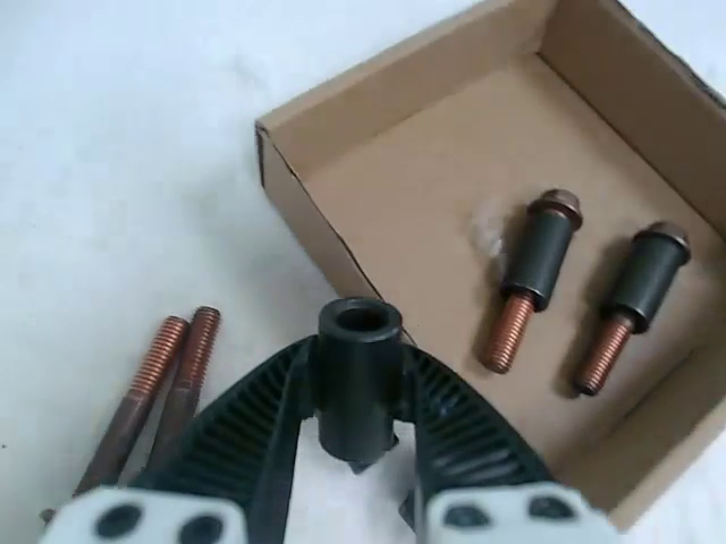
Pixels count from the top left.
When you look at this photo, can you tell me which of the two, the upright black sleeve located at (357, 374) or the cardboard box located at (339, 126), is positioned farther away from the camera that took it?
the cardboard box
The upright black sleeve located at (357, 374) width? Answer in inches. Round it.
1 inch
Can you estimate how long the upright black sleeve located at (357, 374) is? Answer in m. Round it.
0.04 meters
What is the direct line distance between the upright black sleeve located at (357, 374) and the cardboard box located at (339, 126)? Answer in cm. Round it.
13 centimeters
